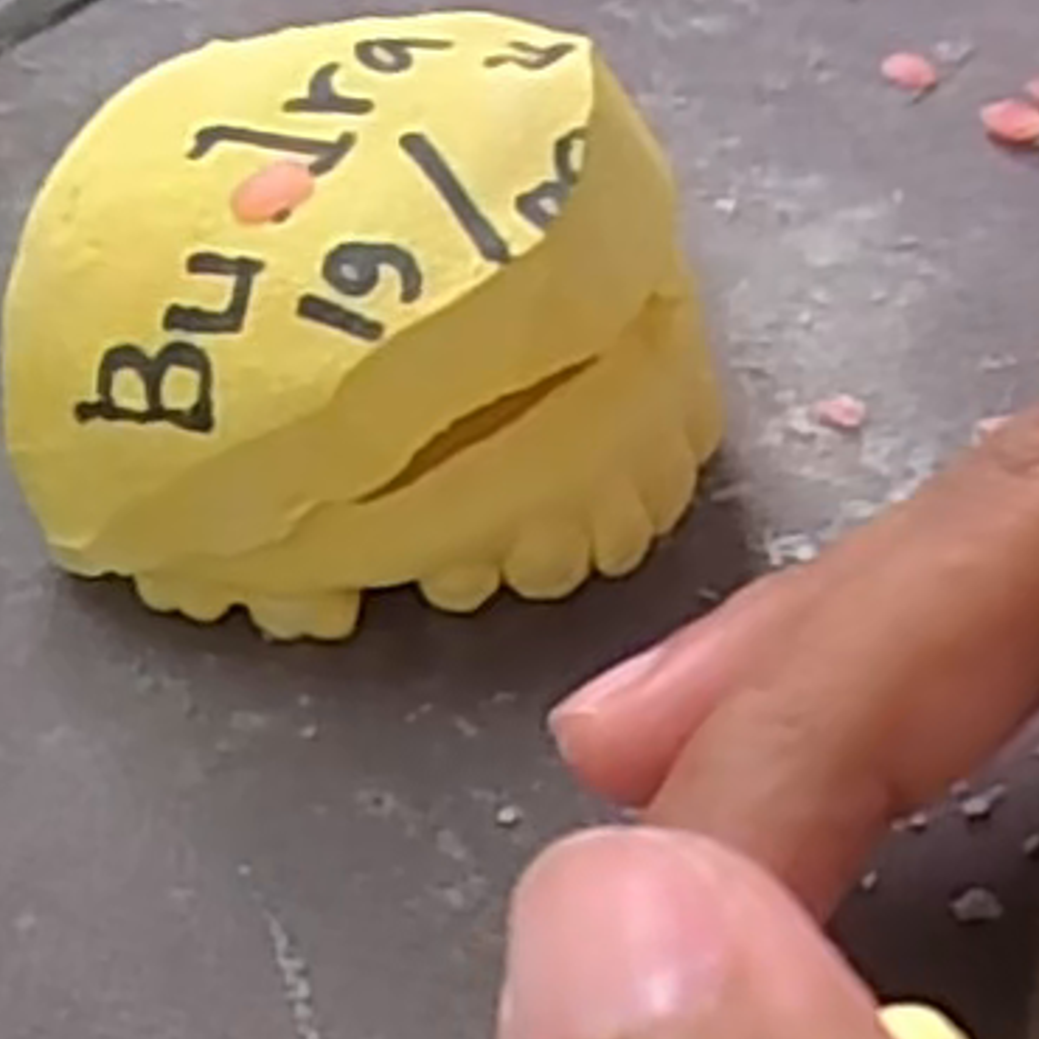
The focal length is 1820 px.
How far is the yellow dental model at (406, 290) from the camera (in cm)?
15.9
